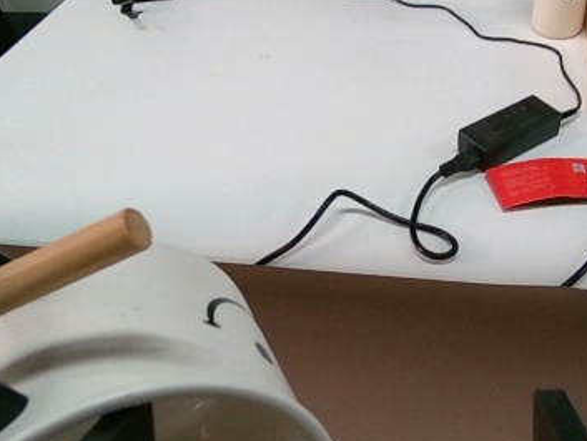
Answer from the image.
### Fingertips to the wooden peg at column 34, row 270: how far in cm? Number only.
8.1

